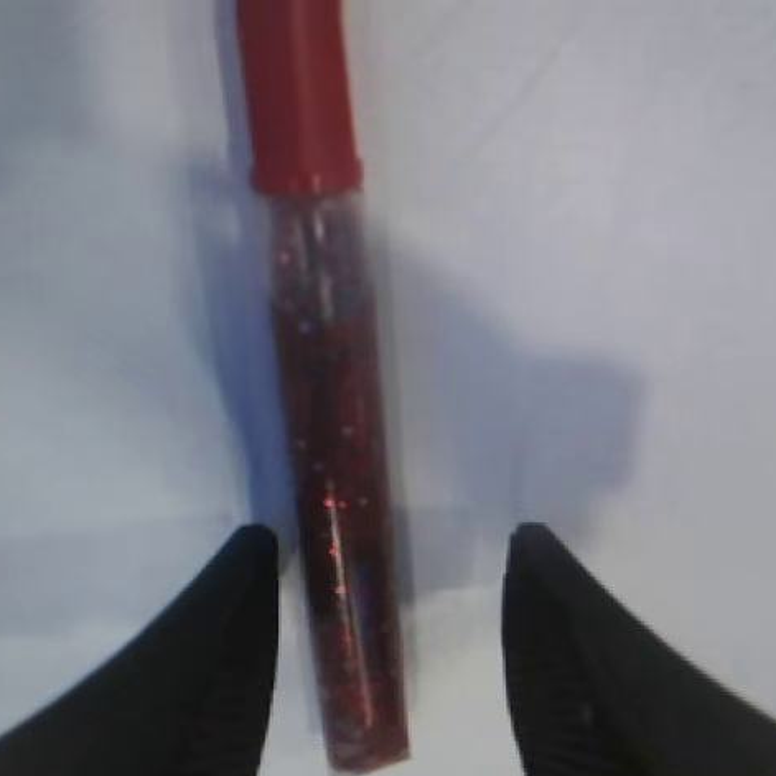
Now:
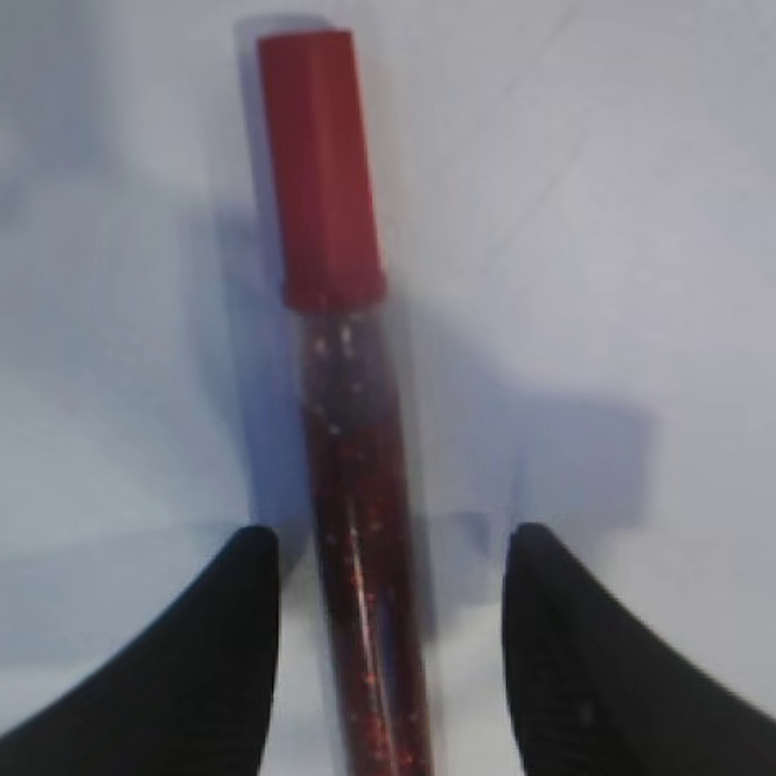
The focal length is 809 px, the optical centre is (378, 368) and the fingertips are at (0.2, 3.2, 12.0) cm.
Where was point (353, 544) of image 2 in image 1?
[324, 448]
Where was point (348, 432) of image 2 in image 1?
[319, 330]
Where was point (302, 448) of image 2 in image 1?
[274, 364]
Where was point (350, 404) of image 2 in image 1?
[321, 299]
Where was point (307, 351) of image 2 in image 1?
[276, 241]
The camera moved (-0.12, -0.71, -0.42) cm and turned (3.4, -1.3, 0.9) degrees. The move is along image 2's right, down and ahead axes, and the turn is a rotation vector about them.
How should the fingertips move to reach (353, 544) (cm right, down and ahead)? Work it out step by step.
Same point in image 1: (324, 448)
Lens distortion: small
With the camera's turn undone = (324, 448) rotated by (-3.4, 1.3, -0.9) degrees = (344, 497)
Parallax in y = 497 − 544 = -47 px
Pixels from centre = 497 − 368 = 129 px
Depth = (focal length × move down − pixels from centre × move ahead) / parallax = (809 × (-0.71) − 129 × (-0.42)) / (-47) = (-574.39 − (-54.18)) / (-47) = -520.21 / (-47) = 11.1 cm
Right of the camera = (x − centre x) × depth / focal length = (353 − 378) × 11.1 / 809 = -0.3 cm
Down from the camera = (y − centre y) × depth / focal length = (544 − 368) × 11.1 / 809 = 2.4 cm
Offset = (right, down, depth) − fingertips = (-0.3, 2.4, 11.1) − (0.2, 3.2, 12.0) = (-0.5, -0.8, -0.9) cm
Would closing now pinch that exact spot? maybe
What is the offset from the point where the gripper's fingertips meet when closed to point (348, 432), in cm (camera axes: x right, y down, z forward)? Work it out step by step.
Same point in image 1: (319, 330)
Lens distortion: small
With the camera's turn undone = (319, 330) rotated by (-3.4, 1.3, -0.9) degrees = (337, 379)
Parallax in y = 379 − 432 = -53 px
Pixels from centre = 379 − 368 = 11 px
Depth = (focal length × move down − pixels from centre × move ahead) / parallax = (809 × (-0.71) − 11 × (-0.42)) / (-53) = (-574.39 − (-4.62)) / (-53) = -569.77 / (-53) = 10.8 cm
Right of the camera = (x − centre x) × depth / focal length = (348 − 378) × 10.8 / 809 = -0.4 cm
Down from the camera = (y − centre y) × depth / focal length = (432 − 368) × 10.8 / 809 = 0.9 cm
Offset = (right, down, depth) − fingertips = (-0.4, 0.9, 10.8) − (0.2, 3.2, 12.0) = (-0.6, -2.3, -1.2) cm
Would closing now pinch that exact spot? no
